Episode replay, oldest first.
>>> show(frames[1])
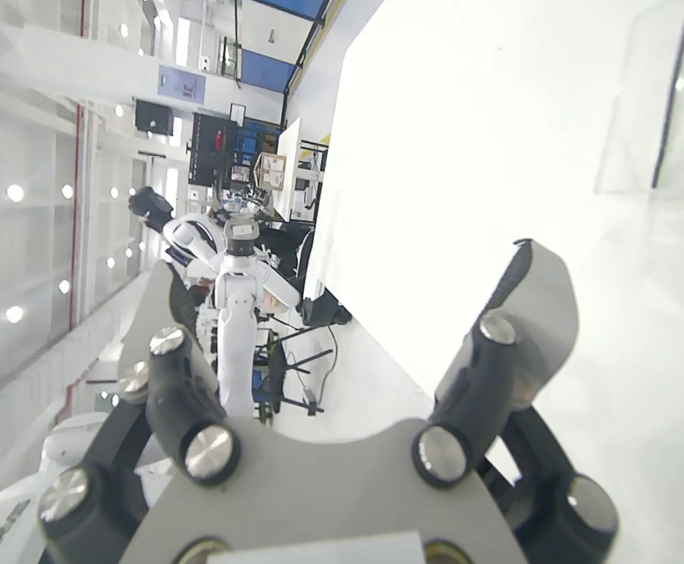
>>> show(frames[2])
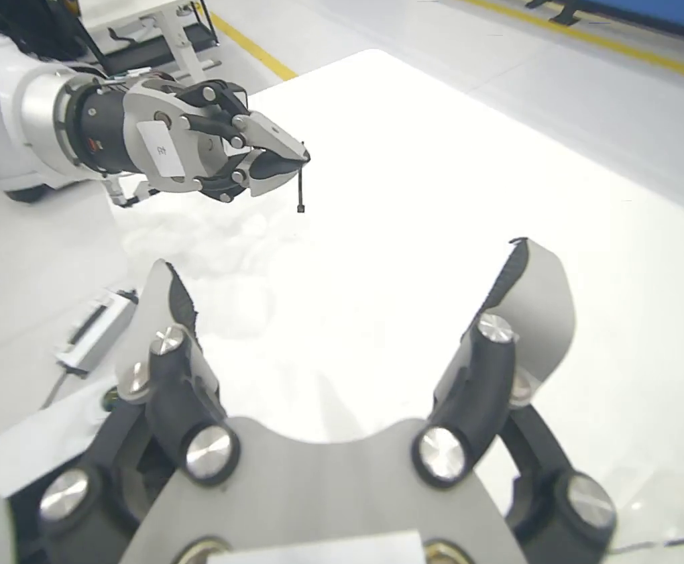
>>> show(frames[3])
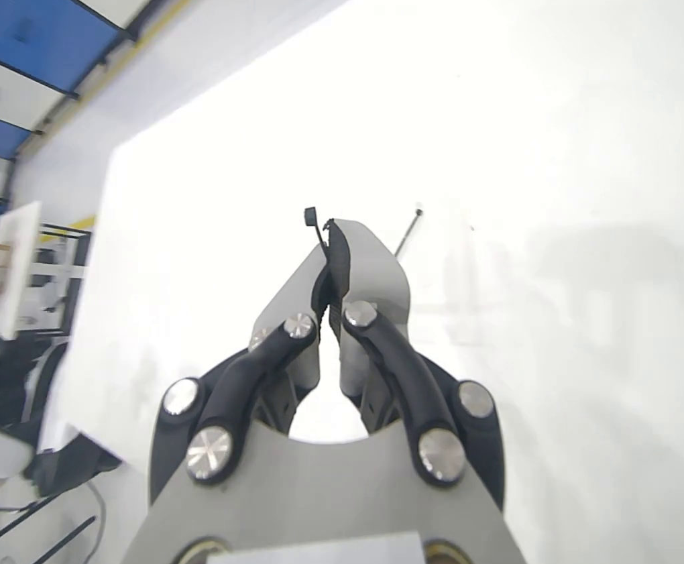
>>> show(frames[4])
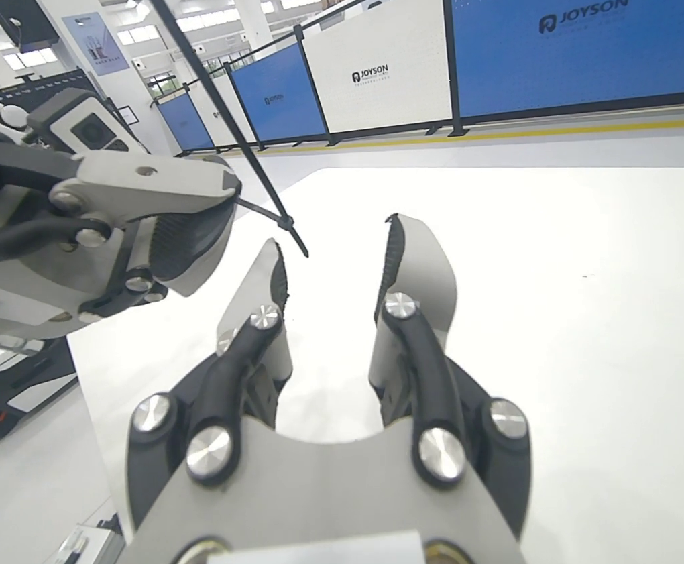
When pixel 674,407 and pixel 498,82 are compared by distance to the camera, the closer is pixel 674,407.
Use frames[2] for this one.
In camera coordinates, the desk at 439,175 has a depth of 0.41 meters.
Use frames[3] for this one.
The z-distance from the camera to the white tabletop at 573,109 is 0.20 meters.
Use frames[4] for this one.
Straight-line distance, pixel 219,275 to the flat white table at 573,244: 0.44 meters.
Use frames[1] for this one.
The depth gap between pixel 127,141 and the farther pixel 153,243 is 1.07 meters.
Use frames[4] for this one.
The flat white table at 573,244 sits 0.30 meters from the camera.
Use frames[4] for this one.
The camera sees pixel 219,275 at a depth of 0.45 meters.
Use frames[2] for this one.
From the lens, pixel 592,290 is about 0.32 meters away.
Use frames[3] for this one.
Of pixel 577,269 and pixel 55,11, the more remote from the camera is pixel 55,11.
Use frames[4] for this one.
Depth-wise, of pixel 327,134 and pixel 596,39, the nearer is pixel 596,39.
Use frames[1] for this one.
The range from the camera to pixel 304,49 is 3.82 meters.
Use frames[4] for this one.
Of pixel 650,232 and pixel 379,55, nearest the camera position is pixel 650,232.
